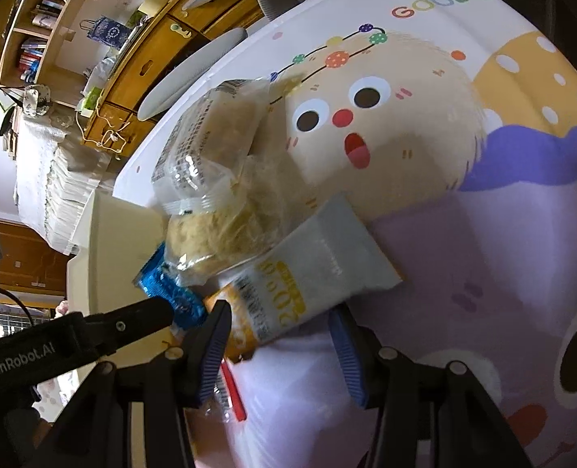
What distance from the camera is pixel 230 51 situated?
0.805ft

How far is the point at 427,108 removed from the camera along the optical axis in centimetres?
11.4

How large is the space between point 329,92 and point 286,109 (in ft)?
0.12

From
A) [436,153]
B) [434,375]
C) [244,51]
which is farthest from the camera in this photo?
[244,51]

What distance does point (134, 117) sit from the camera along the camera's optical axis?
90.6cm

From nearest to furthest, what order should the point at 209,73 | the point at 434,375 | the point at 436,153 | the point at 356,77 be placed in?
1. the point at 434,375
2. the point at 436,153
3. the point at 356,77
4. the point at 209,73

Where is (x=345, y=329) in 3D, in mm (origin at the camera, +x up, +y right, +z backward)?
(-40, 24, -96)

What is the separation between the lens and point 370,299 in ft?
0.39

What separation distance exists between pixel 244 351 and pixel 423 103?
18.4 centimetres

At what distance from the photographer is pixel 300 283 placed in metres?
0.12

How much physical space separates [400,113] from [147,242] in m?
0.24

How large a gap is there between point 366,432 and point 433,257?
0.10 meters

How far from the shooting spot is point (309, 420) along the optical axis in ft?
0.41

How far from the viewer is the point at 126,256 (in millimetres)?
195

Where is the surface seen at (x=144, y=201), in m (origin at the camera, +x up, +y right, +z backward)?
(0.046, -0.199, -0.300)

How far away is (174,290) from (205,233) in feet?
0.19

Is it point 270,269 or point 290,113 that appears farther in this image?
point 290,113

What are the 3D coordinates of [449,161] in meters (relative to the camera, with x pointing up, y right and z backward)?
(0.038, 0.084, -0.105)

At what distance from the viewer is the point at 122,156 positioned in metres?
1.10

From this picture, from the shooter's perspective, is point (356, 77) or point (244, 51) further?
point (244, 51)

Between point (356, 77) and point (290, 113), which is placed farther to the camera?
point (290, 113)

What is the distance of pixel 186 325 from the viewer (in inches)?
6.72

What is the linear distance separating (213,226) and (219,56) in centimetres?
26.1
